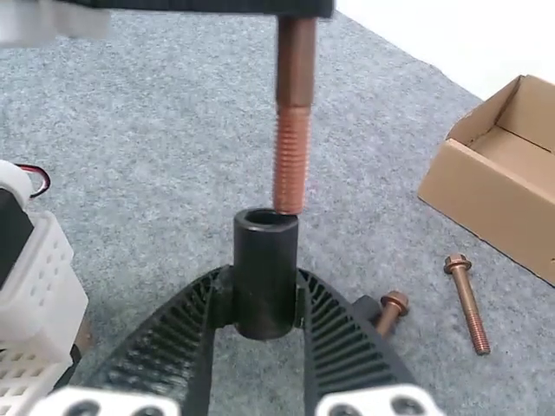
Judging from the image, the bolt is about 5.6 centimeters long.
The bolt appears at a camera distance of 11.3 centimeters.
